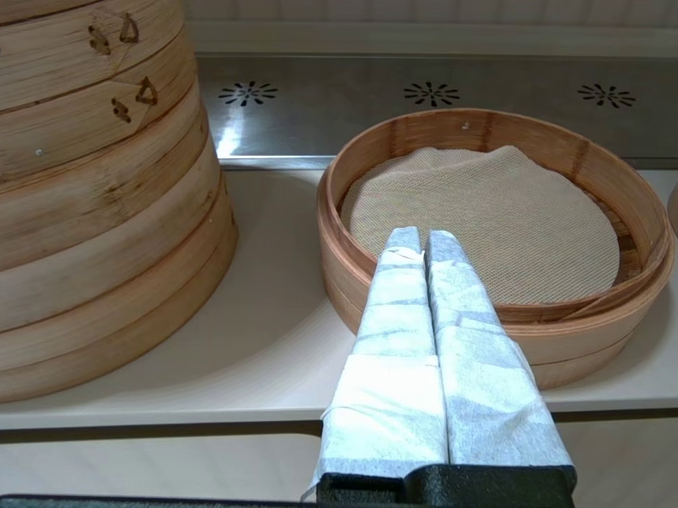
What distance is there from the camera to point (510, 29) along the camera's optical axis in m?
0.768

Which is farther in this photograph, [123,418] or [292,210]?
[292,210]

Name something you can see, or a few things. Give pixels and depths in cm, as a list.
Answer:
- white cloth liner [487,212]: 39.2 cm

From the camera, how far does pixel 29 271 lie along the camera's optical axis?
10.31 inches

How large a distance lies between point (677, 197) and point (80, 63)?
496 millimetres

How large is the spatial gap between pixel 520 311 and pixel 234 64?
63.5 cm

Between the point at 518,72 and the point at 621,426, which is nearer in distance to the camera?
the point at 621,426

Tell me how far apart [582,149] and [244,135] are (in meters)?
0.391

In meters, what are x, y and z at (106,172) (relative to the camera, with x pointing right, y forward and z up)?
(-0.126, 0.263, 0.045)

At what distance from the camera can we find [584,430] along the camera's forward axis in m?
0.328

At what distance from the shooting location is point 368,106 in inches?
24.74

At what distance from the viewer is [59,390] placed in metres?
0.328

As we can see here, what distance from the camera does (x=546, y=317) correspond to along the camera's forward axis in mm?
269

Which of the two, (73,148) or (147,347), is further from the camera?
(147,347)

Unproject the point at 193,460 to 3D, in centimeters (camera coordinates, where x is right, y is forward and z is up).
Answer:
(-10.7, 34.7, -15.3)

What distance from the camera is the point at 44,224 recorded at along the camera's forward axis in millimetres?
253

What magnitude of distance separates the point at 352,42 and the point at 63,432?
0.694 m

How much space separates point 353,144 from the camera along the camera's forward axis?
1.343 feet
